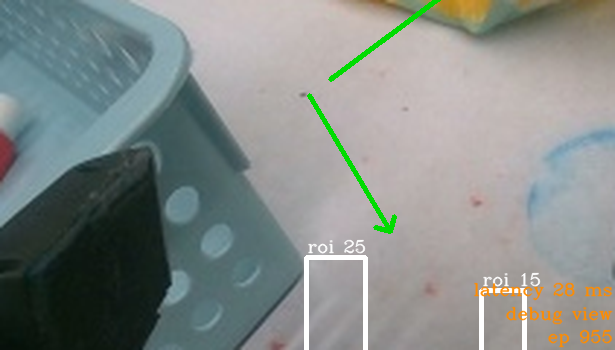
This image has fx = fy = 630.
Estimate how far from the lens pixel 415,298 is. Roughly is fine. Approx. 16cm
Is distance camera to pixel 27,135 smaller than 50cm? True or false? True
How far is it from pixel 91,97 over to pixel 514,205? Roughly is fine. Approx. 17cm
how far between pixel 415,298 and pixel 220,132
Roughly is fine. Approx. 7cm
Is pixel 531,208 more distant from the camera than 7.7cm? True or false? True
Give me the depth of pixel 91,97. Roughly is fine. Approx. 25cm
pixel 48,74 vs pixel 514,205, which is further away Pixel 48,74
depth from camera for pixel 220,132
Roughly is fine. Approx. 14cm
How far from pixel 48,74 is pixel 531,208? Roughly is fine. Approx. 23cm
